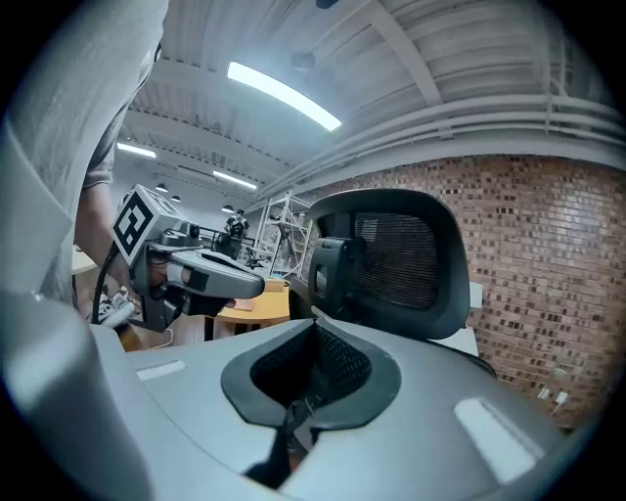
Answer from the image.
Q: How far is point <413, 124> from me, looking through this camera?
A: 1231 millimetres
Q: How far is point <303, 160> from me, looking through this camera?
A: 3034 millimetres
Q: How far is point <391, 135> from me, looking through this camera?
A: 1301 millimetres
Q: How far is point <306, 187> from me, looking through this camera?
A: 3287 millimetres
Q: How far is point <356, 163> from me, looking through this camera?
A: 2173 millimetres
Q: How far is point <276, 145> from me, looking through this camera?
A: 2597 millimetres
